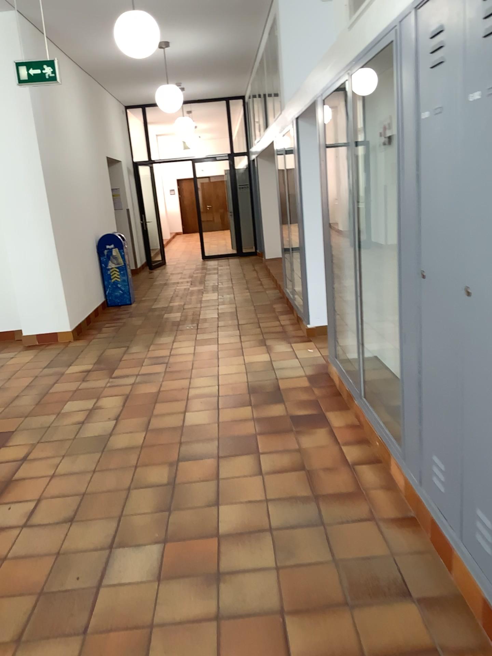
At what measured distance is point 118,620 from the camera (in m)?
2.09

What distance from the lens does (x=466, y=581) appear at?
2004 mm

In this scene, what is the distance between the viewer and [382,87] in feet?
11.1

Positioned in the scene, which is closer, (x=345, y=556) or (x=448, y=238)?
(x=448, y=238)

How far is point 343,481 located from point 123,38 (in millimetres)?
4102

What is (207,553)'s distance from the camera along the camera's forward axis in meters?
2.43

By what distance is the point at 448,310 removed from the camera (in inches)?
78.6

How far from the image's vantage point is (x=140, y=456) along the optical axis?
3402mm

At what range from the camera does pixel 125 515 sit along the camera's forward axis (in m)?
2.78

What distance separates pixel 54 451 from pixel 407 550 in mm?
2318

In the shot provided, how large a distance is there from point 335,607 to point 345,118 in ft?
10.3

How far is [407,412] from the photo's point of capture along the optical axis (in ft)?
8.53

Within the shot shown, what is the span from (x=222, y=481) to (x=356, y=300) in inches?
79.8

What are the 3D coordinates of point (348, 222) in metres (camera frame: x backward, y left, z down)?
(-4.09, -0.78, -0.73)

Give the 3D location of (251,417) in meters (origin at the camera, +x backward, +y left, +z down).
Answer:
(-3.83, -0.04, 0.68)

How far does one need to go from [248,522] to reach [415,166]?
1.78 metres

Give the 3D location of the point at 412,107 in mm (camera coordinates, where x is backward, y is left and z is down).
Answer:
(-2127, -654, -831)

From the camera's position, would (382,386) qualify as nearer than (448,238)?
No

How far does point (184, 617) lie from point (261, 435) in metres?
1.55

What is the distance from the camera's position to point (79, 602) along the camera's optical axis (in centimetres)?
220

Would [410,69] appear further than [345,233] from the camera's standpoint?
No

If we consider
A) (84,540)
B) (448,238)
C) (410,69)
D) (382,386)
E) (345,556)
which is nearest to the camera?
(448,238)

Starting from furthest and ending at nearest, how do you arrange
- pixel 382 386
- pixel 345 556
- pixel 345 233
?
pixel 345 233, pixel 382 386, pixel 345 556
